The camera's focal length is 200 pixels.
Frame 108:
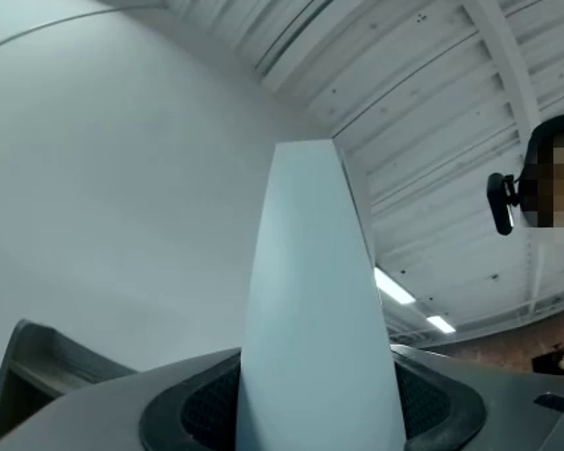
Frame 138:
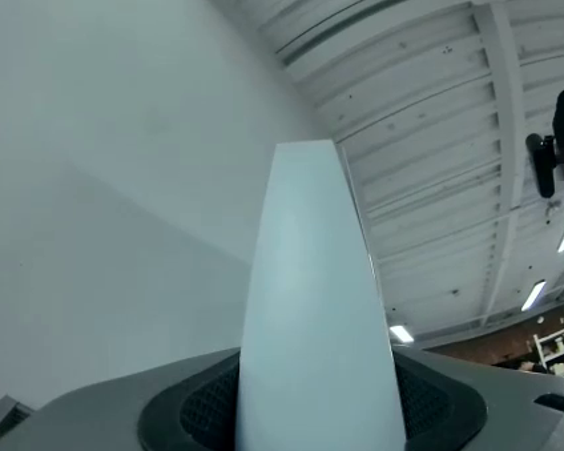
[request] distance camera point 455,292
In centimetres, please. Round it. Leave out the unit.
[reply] 245
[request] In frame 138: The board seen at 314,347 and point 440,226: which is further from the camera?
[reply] point 440,226
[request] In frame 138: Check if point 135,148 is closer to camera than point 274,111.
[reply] yes
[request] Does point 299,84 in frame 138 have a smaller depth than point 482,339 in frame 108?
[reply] yes
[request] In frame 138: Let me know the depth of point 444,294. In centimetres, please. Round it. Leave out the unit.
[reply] 254
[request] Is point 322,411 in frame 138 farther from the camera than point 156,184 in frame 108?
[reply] no
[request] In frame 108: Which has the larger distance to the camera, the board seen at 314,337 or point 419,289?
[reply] point 419,289
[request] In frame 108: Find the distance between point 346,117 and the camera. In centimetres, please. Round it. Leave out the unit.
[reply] 131
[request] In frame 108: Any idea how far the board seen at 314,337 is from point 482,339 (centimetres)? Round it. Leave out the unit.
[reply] 569
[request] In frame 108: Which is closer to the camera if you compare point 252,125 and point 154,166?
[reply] point 154,166
